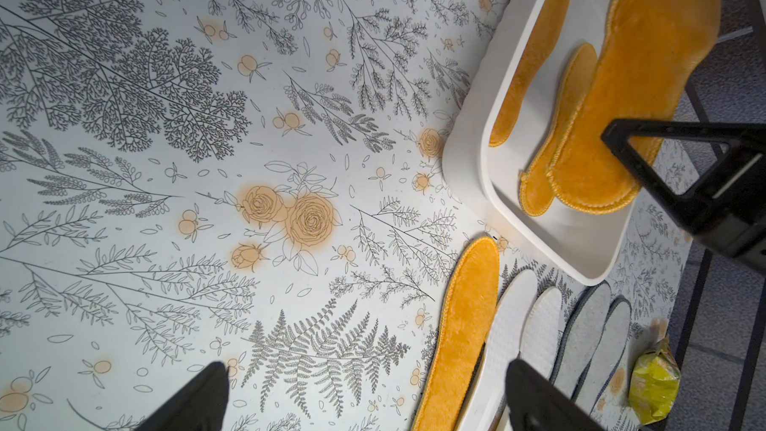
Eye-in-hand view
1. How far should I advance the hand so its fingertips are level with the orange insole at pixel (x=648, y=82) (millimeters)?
159
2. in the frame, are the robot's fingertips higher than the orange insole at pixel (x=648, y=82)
no
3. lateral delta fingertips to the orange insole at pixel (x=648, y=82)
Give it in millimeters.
204 to the right
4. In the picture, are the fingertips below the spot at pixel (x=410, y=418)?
no
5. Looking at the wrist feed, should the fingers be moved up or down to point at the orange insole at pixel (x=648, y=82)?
up
